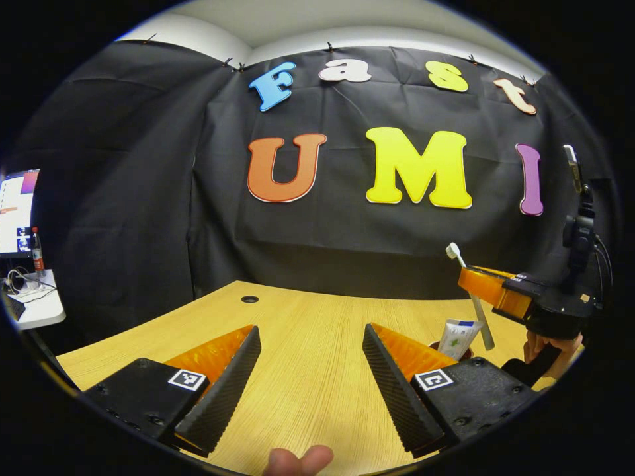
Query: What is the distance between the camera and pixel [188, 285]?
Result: roughly 73.2 centimetres
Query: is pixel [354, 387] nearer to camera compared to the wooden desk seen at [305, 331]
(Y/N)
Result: Y
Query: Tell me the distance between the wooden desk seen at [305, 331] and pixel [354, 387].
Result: roughly 21.5 centimetres
